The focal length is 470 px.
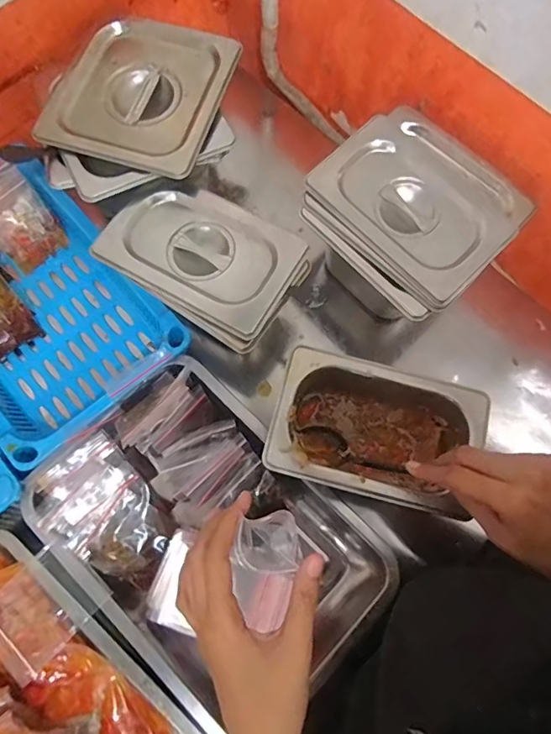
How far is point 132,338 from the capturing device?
516 millimetres

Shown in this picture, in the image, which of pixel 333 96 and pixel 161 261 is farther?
pixel 333 96

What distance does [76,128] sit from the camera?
451 millimetres

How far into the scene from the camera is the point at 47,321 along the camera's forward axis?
517 millimetres

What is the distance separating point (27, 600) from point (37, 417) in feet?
0.566

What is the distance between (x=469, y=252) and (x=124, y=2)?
1.480 feet

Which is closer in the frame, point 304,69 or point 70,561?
point 70,561

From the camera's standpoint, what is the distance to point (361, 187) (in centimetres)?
44.5

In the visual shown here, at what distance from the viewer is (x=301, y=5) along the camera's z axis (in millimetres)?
530

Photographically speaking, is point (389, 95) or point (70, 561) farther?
point (389, 95)

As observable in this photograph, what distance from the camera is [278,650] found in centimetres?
28.2

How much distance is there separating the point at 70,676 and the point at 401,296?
1.436 ft

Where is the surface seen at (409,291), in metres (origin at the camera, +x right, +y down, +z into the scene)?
(0.122, -0.068, 0.428)

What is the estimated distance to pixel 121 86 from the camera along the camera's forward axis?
1.537 ft

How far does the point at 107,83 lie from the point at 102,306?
22.3 cm

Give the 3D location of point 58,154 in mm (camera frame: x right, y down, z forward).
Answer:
(-207, -203, 450)

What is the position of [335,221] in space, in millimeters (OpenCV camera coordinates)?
(56, -137, 441)

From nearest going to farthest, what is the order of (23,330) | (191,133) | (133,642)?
1. (133,642)
2. (191,133)
3. (23,330)

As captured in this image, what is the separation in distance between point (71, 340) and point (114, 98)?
25.0cm

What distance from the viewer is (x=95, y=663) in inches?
15.96

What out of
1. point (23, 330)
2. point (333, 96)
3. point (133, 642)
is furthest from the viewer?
point (333, 96)

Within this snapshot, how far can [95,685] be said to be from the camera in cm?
40.4

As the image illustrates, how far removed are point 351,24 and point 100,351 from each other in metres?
0.442
